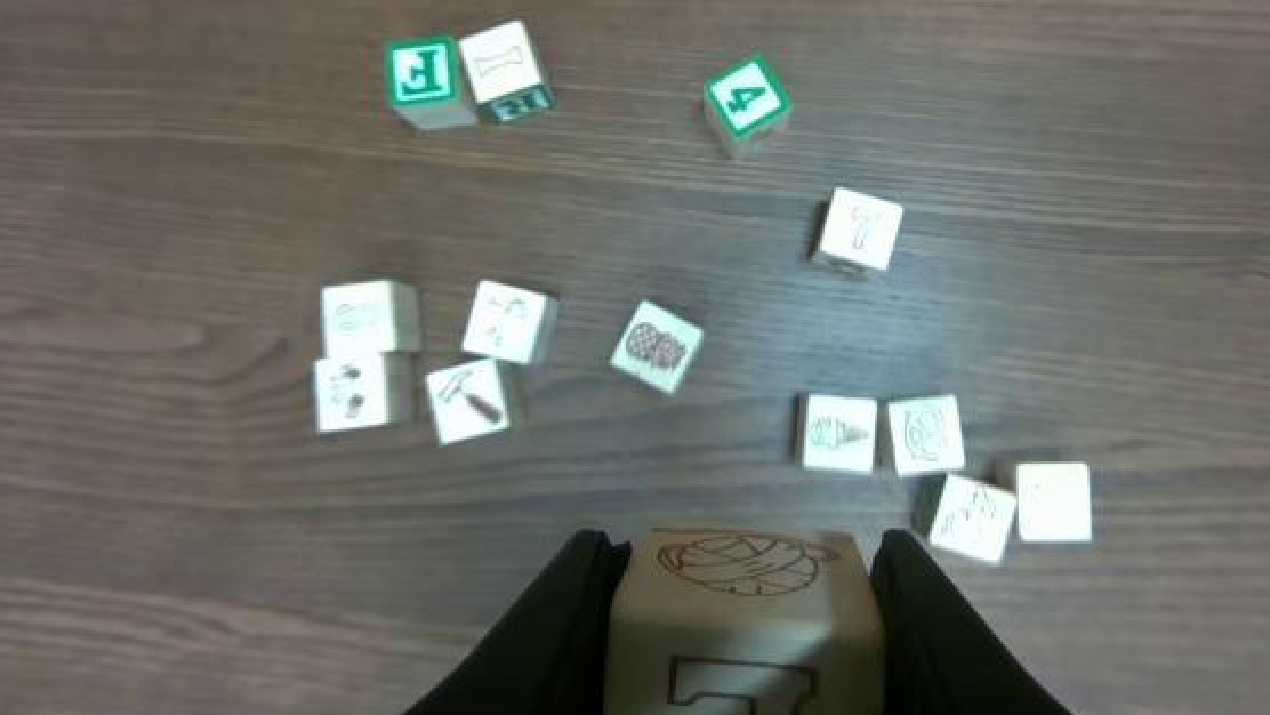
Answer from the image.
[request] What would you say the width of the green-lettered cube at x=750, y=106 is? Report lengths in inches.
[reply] Probably around 1.3 in.
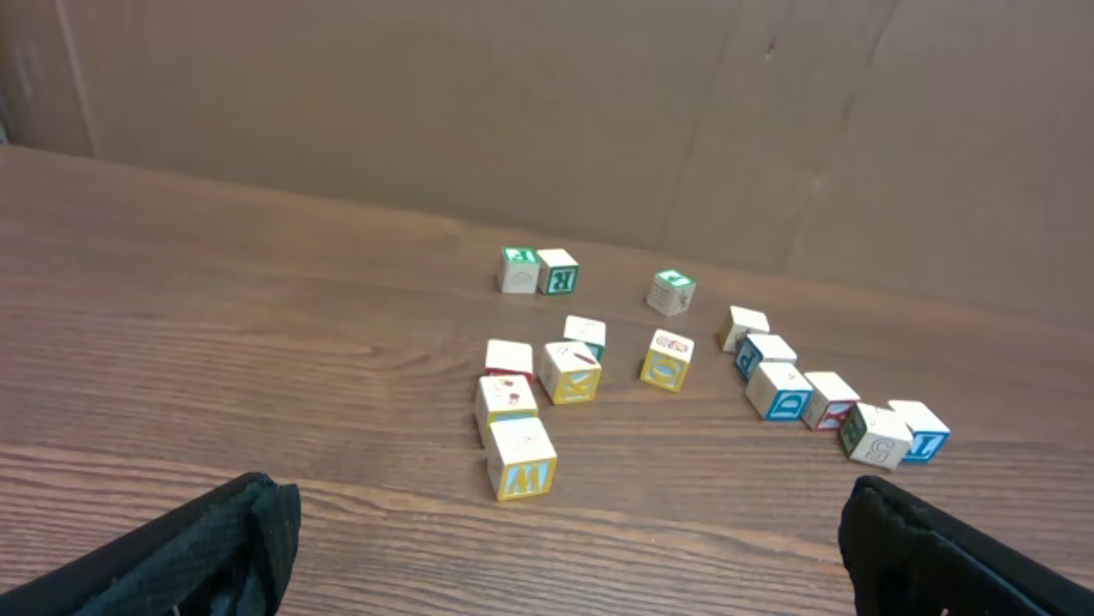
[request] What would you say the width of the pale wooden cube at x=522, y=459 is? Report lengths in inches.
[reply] Probably around 1.5 in.
